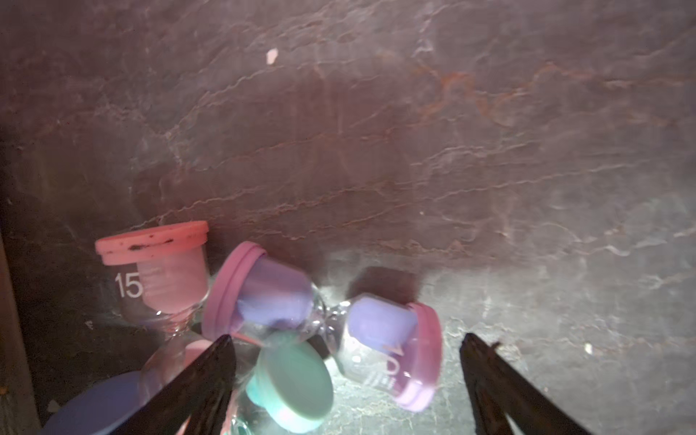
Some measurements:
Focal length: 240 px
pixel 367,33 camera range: 12.7 centimeters
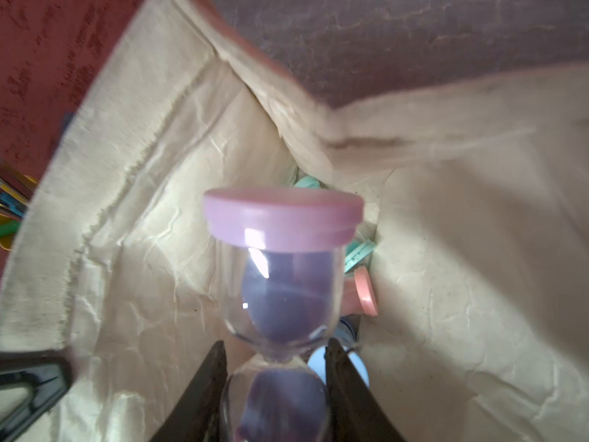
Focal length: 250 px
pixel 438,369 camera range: 21.6 centimeters
